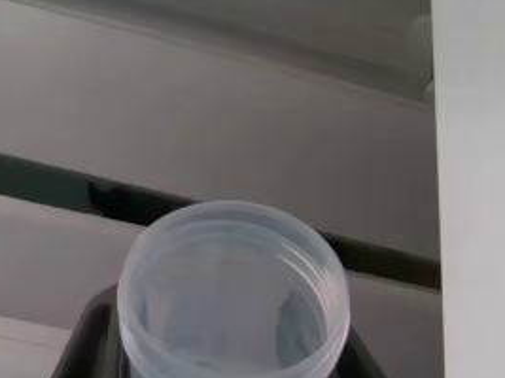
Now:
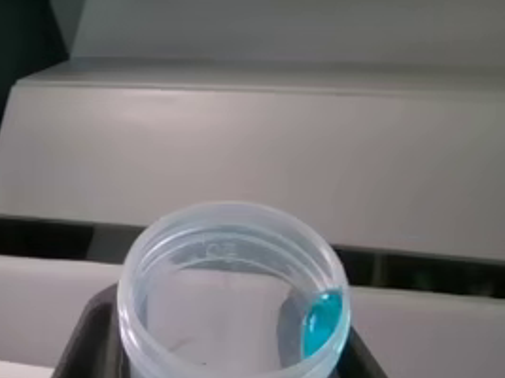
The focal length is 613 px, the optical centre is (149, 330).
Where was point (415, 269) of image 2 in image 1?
hidden
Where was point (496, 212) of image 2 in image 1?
[282, 178]
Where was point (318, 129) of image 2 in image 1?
[135, 69]
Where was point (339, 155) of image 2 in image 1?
[152, 100]
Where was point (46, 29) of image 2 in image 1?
out of view
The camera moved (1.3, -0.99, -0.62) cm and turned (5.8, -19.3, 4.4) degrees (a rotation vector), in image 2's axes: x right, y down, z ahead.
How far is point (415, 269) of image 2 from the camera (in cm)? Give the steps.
Same point in image 1: hidden, so can't triangulate
Depth by eye ≈ 142.3 cm
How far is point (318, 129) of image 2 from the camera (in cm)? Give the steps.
Same point in image 1: (135, 69)
Lens distortion: small
With the camera's turn undone = (135, 69) rotated by (-5.8, 19.3, -4.4) degrees = (326, 124)
Disparity in x = 326 - 318 = 8 px, too small to triangulate
Depth by eye ≈ 147.0 cm
